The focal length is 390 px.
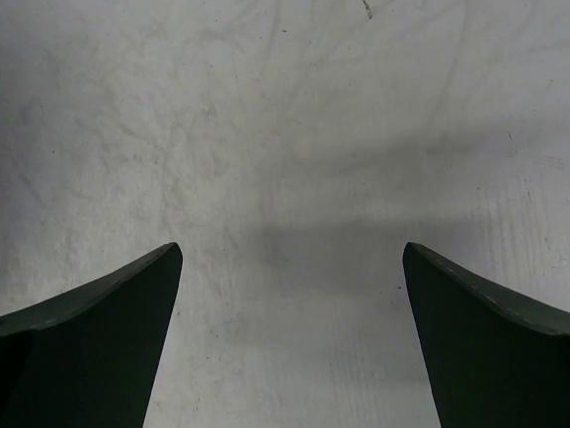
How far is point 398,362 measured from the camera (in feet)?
0.616

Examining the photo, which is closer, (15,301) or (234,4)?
(234,4)

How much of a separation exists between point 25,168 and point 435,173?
0.272m

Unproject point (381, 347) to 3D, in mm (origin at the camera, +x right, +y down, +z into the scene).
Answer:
(48, 66, 191)

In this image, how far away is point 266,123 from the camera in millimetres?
214

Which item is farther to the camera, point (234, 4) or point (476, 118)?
point (234, 4)

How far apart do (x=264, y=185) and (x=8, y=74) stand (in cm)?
21.9

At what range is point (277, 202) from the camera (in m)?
0.211

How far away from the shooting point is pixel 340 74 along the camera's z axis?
0.201m

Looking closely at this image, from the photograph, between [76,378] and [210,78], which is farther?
[210,78]

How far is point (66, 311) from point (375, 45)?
18.1 centimetres

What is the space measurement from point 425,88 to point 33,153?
26.1 cm

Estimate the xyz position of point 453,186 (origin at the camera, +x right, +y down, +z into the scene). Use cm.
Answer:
(8.1, -1.3, 18.1)

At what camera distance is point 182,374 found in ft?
0.748

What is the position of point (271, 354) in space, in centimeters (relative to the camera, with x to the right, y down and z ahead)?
(-0.7, 7.6, 21.0)

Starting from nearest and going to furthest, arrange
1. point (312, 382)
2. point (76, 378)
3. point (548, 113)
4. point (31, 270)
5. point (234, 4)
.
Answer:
point (76, 378), point (548, 113), point (312, 382), point (234, 4), point (31, 270)

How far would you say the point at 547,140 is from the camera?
169mm

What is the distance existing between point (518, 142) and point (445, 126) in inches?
1.30

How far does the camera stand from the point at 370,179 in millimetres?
194

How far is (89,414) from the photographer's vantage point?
0.086 meters

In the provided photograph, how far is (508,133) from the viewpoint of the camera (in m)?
0.174

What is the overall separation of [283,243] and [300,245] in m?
0.010

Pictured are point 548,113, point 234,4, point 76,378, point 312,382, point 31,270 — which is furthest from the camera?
point 31,270
